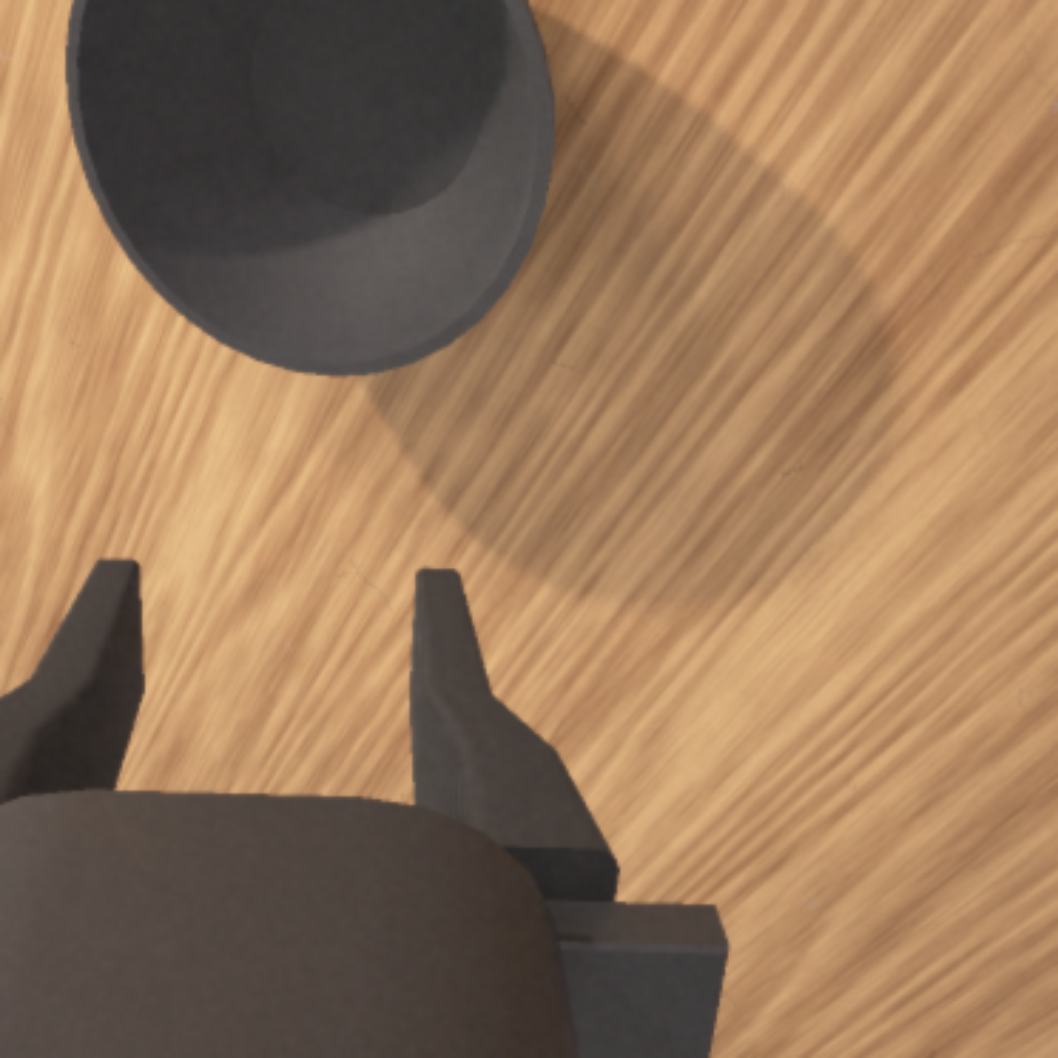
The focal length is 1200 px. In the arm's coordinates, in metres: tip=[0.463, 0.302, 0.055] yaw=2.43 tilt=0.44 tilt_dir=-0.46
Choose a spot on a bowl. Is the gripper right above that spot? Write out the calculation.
Bowl: at (311, 100)
Where the gripper would land: (531, 334)
Error right in the image ≈ -0.053 m
Error up in the image ≈ 0.046 m
Image right, in the arm's axes = (cos(yaw), sin(yaw)) = (cos(2.43), sin(2.43)) = (-0.757, 0.653)
Image up, in the arm's axes = (-sin(yaw), cos(yaw)) = (-0.653, -0.757)
Move = error right × image right + error up × image up = -0.053 × (-0.757, 0.653) + 0.046 × (-0.653, -0.757) = (0.010, -0.069) m
New position = tip + move = (0.463, 0.302) + (0.010, -0.069) = (0.473, 0.233) m
Distance to move = √(0.010² + (-0.069)²) = 0.070 m
Lined up (within 0.02 m)? 0.070 ≥ 0.02, so no
